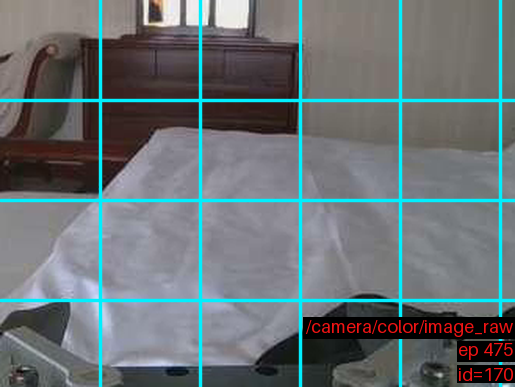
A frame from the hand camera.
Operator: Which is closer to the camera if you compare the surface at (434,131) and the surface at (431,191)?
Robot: The surface at (431,191)
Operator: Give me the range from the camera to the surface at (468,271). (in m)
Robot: About 0.85 metres
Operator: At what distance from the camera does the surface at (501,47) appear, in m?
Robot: About 3.67 metres
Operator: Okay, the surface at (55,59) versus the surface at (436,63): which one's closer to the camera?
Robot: The surface at (55,59)
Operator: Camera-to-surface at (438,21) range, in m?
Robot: About 3.62 metres
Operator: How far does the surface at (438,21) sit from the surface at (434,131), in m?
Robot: About 0.63 metres
